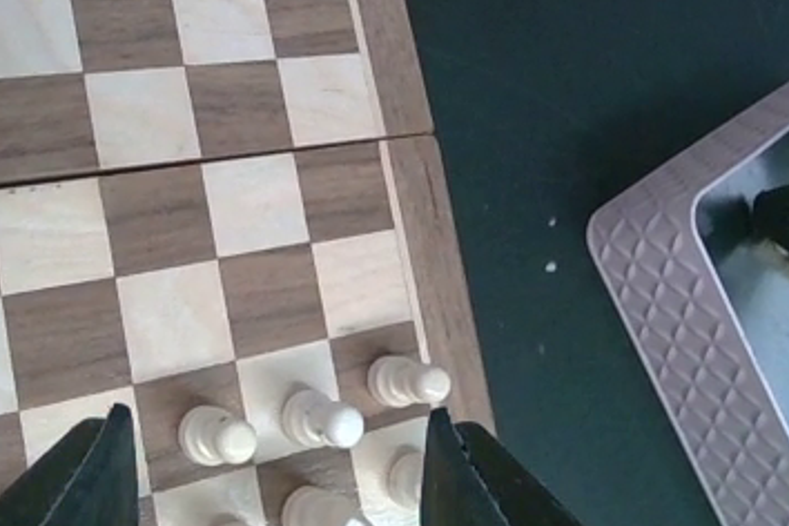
In this image, the board @ 7,72 sits on the gripper's left.
For the fingertips to be even with the board @ 7,72, the arm must advance 15.4 cm.
